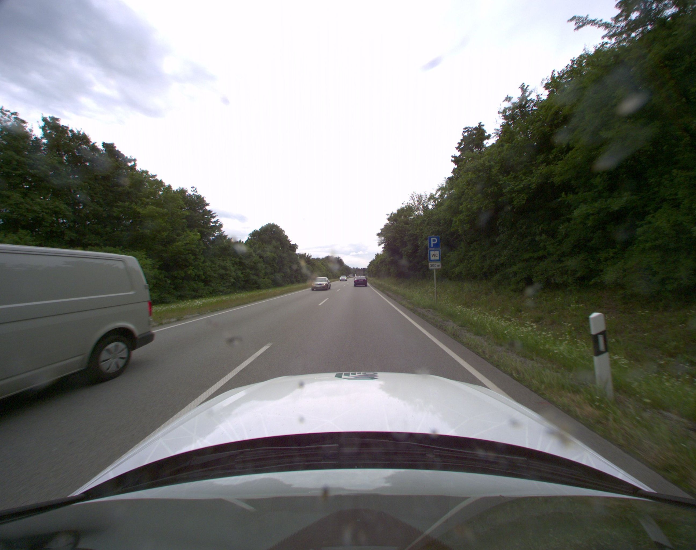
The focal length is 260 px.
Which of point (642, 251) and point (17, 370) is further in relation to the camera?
point (642, 251)

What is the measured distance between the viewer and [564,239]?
872 cm

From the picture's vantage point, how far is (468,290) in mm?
15331

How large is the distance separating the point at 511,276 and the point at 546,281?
8.08 ft

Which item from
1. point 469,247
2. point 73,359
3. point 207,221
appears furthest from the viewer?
point 207,221

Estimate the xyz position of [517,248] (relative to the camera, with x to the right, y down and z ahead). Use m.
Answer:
(7.11, -1.05, 11.26)

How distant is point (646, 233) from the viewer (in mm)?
6270

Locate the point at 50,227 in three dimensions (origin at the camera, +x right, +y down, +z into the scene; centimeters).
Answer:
(-2303, -346, 1985)

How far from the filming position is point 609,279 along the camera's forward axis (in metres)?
7.70

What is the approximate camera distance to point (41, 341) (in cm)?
302

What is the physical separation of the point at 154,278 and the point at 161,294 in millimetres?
311

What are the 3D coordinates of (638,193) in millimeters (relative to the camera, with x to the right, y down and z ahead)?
(7452, -2056, 6793)

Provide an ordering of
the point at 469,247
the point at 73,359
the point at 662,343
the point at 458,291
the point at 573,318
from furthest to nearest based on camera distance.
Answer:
the point at 469,247 → the point at 458,291 → the point at 573,318 → the point at 662,343 → the point at 73,359

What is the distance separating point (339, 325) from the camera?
26.3 feet

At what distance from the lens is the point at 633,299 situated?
259 inches

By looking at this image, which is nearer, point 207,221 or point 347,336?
point 347,336

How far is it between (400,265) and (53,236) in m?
35.3

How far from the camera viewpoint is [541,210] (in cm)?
1026

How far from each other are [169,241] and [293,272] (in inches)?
1507

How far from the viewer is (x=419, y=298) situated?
1464 centimetres

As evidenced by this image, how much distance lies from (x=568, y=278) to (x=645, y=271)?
2201mm

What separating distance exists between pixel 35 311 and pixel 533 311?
11.7 metres

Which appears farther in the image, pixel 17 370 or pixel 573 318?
pixel 573 318
